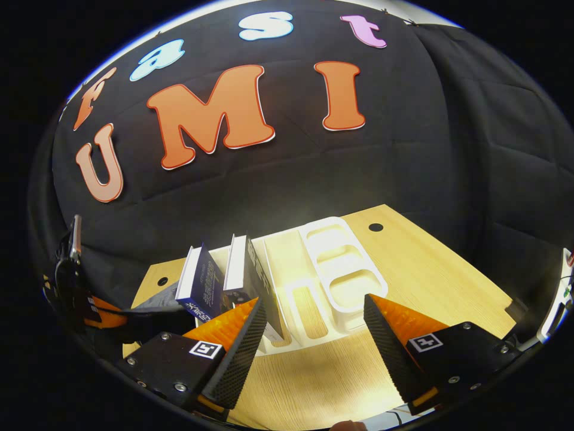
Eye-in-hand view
### Work out whether the bookshelf located at (342, 269) or pixel (405, 250) is the more distant one.
Pixel (405, 250).

### Seen from the camera, which is farther off, pixel (430, 276) or pixel (409, 128)?
That would be pixel (409, 128).

### Is pixel (201, 267) in excess of 20 cm from the lens? Return a boolean.
True

### Now find how far the bookshelf located at (342, 269) is from pixel (405, 250). Round it.
28 cm or so.

### the depth at pixel (180, 190)? Round it.
Pixel (180, 190) sits about 59 cm away.

### How far is pixel (307, 177) away from pixel (201, 267)? Round it.
About 46 cm, straight-line.

